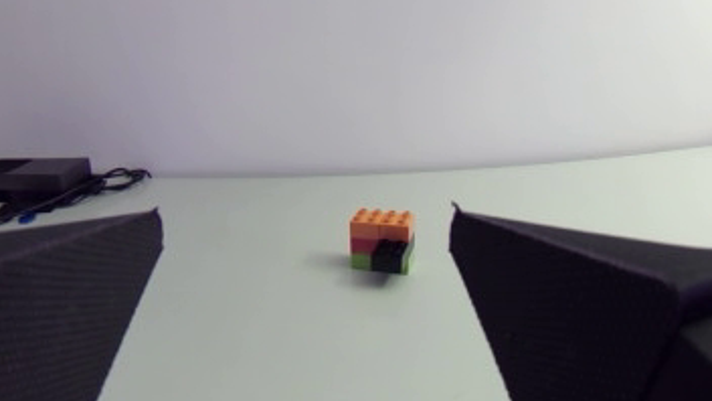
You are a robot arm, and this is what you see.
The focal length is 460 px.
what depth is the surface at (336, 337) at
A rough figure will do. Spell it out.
Fifteen inches.
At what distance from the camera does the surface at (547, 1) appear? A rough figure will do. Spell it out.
Twenty-seven inches.
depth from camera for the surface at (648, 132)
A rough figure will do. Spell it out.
Thirty-one inches.
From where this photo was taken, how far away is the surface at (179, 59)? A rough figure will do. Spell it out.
Twenty-nine inches.
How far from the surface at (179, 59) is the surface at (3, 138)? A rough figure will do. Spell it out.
Nineteen inches.
